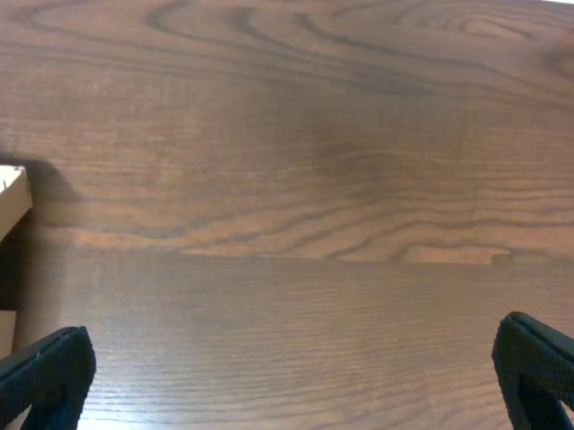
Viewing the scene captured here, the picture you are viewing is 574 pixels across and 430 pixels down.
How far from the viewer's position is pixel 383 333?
0.383 m

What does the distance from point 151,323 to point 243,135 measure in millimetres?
208

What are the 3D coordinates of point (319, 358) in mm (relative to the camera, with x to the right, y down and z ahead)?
(31, 137, 369)

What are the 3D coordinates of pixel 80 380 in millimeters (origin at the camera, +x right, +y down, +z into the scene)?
(-48, 39, 89)

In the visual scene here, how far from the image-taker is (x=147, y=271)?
0.365 meters

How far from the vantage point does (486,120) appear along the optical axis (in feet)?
1.499

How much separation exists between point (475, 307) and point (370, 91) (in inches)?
10.23

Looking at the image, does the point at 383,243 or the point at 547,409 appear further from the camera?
the point at 383,243

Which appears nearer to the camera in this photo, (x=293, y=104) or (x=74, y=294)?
(x=74, y=294)

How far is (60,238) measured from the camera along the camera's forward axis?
0.360 m

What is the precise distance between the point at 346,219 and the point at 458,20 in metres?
0.301

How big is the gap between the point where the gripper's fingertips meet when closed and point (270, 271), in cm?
28.7

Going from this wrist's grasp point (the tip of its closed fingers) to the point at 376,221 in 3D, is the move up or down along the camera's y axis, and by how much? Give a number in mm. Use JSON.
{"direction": "up", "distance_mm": 28}

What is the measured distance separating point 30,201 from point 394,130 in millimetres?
379

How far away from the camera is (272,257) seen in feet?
1.262

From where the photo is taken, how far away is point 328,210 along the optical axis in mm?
403

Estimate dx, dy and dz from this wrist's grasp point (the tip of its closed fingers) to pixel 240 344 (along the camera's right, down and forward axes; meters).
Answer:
(-0.041, 0.087, 0.267)

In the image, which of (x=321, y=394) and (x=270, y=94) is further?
(x=270, y=94)

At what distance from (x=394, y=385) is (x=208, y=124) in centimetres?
32.0

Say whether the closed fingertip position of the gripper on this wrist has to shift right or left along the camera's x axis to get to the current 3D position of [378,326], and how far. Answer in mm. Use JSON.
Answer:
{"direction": "right", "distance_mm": 92}

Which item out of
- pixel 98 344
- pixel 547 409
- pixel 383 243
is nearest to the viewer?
pixel 547 409

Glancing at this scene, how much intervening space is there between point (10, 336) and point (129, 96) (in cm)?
25.3

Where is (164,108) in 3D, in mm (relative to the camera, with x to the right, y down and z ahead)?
(-129, -113, 405)

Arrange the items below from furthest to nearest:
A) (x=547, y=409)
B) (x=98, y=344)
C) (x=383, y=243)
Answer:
(x=383, y=243) → (x=98, y=344) → (x=547, y=409)

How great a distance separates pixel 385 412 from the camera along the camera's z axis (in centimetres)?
36.7

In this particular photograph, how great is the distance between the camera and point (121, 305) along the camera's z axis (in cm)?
35.5

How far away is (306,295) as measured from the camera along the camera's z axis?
0.381m
